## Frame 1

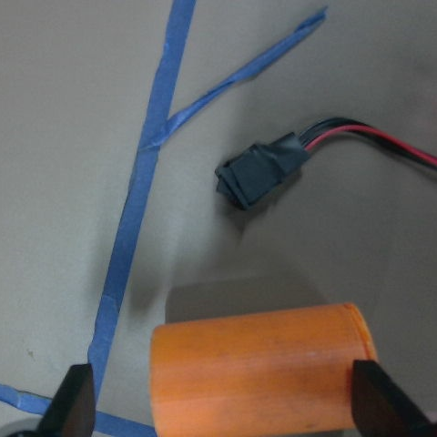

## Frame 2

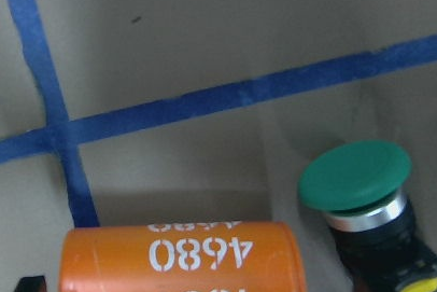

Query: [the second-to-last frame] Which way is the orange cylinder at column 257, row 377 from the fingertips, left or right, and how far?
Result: 1.2 centimetres right
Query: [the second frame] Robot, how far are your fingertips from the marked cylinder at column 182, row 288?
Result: 0.4 centimetres
